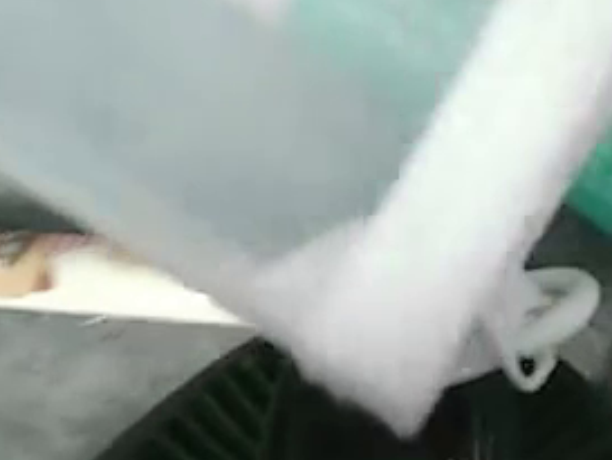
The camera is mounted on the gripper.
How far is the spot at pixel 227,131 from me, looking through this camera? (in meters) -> 0.139 meters
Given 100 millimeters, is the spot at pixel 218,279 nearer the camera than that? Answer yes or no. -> no
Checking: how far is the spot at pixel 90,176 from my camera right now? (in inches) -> 5.7 inches
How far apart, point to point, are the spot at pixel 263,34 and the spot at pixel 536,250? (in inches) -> 1.8 inches
